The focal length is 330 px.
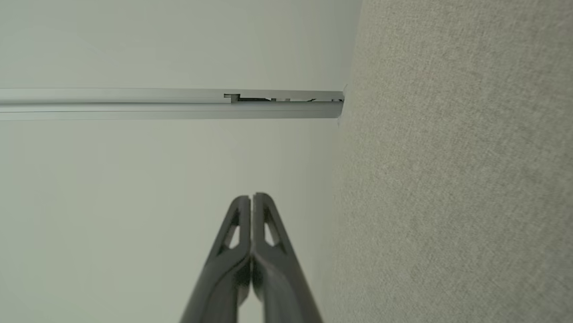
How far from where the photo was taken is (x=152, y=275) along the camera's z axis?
0.89 metres

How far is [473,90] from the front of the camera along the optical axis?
0.19m

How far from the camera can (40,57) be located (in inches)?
23.57

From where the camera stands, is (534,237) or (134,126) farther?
(134,126)

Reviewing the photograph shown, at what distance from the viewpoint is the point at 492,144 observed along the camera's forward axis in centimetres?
17.2

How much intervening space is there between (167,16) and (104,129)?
284mm

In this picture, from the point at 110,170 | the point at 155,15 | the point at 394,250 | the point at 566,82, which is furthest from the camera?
the point at 110,170

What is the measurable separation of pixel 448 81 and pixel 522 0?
0.200 feet

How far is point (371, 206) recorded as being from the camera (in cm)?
31.6

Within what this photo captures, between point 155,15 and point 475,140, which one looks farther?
point 155,15

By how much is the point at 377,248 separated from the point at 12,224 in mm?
905

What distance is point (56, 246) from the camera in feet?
2.65

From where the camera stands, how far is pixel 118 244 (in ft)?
2.72

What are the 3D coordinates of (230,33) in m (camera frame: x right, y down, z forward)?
(-0.109, -0.250, 0.626)

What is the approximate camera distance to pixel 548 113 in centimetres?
14.2

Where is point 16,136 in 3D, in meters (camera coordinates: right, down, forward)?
(-0.599, -0.053, 0.658)

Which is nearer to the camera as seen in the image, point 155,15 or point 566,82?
point 566,82

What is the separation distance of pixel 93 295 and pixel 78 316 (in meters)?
0.11

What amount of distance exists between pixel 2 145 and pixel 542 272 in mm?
907

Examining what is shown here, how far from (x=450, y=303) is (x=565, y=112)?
123mm

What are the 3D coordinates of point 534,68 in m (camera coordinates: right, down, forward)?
(0.105, -0.039, 0.149)

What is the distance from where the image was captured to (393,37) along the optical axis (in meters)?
0.28

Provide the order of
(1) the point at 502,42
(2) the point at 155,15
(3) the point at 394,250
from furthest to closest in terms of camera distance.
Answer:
(2) the point at 155,15 → (3) the point at 394,250 → (1) the point at 502,42
